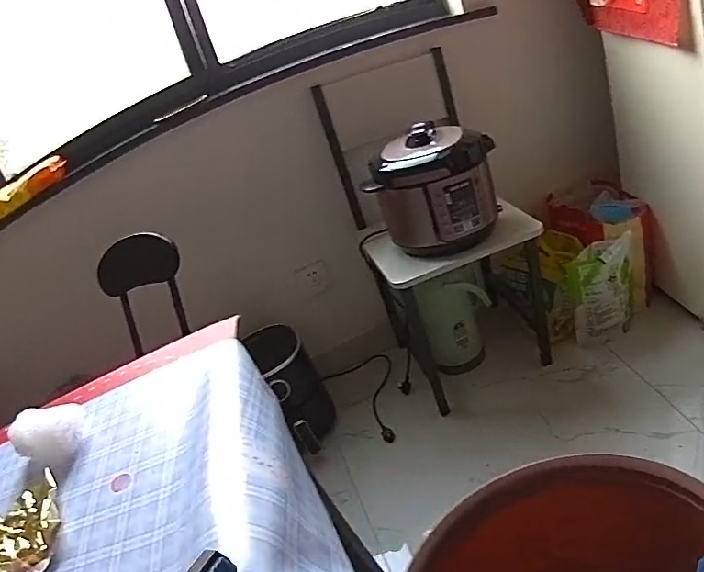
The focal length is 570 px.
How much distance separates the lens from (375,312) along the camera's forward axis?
1746 mm

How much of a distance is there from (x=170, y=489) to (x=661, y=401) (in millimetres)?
1198

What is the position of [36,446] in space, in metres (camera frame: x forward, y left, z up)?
(0.575, 0.382, -0.165)

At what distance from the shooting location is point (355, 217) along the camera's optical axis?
158.9 centimetres

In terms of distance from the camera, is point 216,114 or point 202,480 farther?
point 216,114

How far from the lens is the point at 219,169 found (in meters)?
1.445

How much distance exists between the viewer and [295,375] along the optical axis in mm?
1457

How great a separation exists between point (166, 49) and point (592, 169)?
1.331 m

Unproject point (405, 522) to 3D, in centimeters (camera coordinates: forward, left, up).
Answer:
(120.5, -11.2, -53.7)

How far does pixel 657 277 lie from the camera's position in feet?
5.032

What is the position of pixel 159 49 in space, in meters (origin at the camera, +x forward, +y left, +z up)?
(1.412, 0.552, 0.666)

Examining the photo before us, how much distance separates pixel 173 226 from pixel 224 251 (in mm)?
162

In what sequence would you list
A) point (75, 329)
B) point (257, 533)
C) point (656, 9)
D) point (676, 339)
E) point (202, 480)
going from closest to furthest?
1. point (257, 533)
2. point (202, 480)
3. point (656, 9)
4. point (676, 339)
5. point (75, 329)

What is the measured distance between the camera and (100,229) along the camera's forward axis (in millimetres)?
1413

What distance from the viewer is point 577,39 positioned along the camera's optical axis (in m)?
1.476

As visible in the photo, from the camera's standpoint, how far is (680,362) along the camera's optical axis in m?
1.305

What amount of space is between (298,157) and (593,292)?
0.864m

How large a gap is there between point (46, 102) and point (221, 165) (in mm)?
574

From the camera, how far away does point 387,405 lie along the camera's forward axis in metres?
1.563

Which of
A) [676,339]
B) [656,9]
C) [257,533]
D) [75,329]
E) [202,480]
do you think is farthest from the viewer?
[75,329]

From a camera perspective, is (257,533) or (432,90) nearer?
(257,533)

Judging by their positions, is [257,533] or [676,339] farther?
[676,339]

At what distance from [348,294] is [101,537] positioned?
127.4 centimetres
